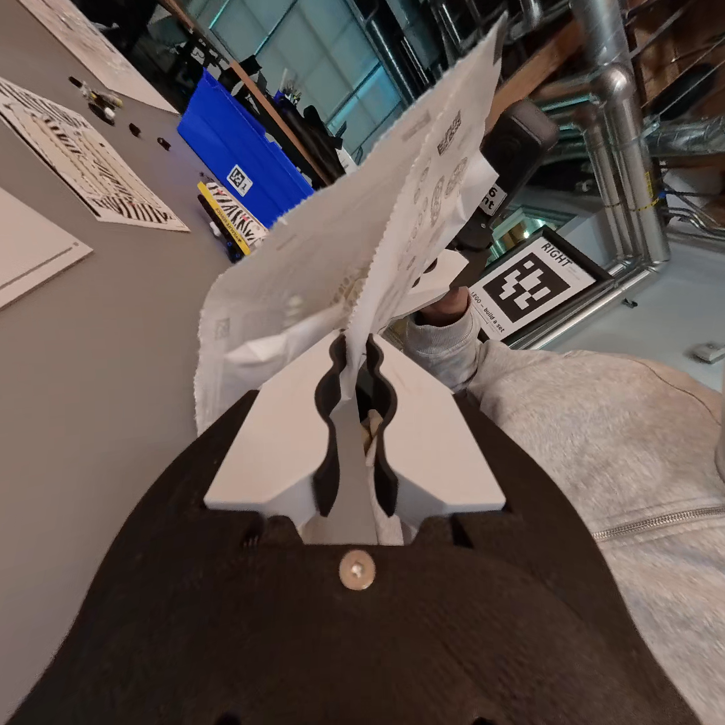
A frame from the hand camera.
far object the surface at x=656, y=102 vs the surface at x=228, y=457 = the surface at x=656, y=102
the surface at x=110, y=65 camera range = 0.456 metres
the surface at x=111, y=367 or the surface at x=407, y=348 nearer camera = the surface at x=111, y=367
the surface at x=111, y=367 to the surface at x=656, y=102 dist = 3.759 metres
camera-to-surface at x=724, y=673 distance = 0.195 metres
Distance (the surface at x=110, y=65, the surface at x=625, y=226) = 3.432 metres
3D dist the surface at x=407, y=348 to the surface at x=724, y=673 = 0.352 metres
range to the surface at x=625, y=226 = 2.576 metres
